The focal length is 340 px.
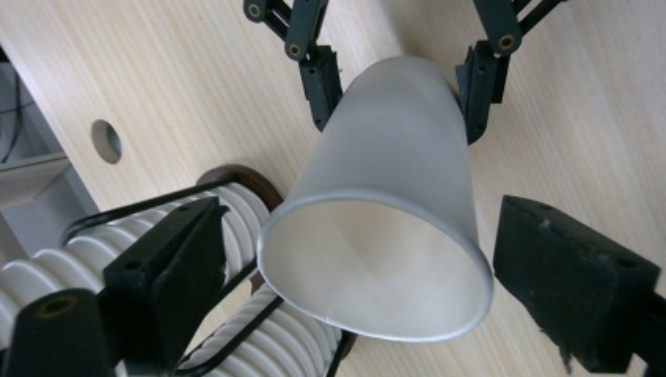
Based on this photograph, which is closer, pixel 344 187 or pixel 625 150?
pixel 344 187

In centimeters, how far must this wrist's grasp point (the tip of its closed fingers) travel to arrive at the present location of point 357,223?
1.6

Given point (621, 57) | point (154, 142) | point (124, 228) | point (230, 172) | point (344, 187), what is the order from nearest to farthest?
point (344, 187), point (621, 57), point (124, 228), point (230, 172), point (154, 142)

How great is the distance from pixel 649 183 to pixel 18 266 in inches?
13.03

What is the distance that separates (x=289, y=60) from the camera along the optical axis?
24.4 cm

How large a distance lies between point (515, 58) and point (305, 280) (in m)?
0.169

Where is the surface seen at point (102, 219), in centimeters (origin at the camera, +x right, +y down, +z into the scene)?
(-13.2, 1.7, 19.4)

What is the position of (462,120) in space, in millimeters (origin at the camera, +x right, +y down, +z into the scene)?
(53, -28, 140)

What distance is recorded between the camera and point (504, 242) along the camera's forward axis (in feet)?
0.297

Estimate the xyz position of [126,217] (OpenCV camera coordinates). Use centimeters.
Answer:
(-13.1, 1.8, 21.5)

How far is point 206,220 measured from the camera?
0.084 m

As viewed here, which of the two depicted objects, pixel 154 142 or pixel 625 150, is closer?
pixel 625 150

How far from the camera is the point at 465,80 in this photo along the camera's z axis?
0.135 meters

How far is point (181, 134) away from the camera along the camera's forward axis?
12.33 inches

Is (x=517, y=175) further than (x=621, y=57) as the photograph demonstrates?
Yes

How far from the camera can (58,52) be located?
0.348 m

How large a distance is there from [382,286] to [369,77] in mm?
84

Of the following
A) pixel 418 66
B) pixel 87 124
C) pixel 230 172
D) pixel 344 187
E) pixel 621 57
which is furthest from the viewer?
pixel 87 124

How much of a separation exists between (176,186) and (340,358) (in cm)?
22.3

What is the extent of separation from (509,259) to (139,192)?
38.1 centimetres

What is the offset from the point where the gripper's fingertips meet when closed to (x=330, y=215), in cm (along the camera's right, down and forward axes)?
(-1.0, 0.2, 0.6)

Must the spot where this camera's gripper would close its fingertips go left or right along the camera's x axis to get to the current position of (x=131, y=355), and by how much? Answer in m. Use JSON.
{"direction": "left", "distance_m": 0.048}

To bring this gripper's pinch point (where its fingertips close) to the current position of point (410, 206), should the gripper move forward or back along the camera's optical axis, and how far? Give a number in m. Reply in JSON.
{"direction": "back", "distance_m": 0.044}

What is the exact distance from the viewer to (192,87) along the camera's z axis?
290 millimetres

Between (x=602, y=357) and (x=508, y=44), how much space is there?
0.101 meters

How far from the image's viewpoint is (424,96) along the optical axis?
0.128 metres

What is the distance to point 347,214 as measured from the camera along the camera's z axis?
12.7cm
